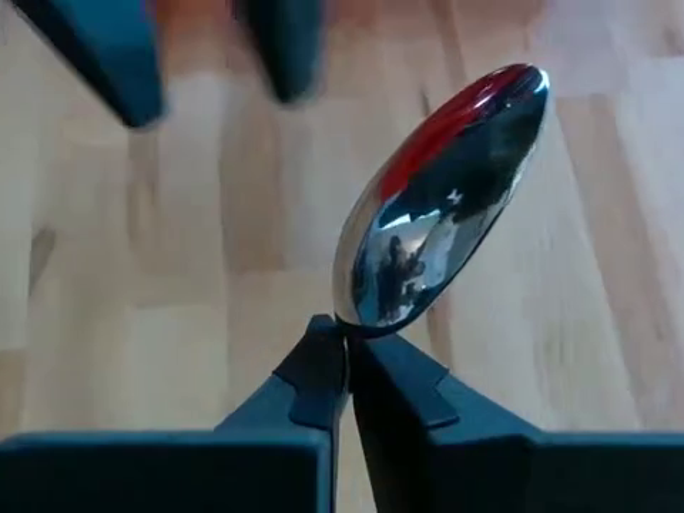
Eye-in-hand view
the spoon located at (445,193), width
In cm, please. 2.2 cm
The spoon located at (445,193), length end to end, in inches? 2.2 in
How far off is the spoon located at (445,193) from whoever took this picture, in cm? 8.0 cm
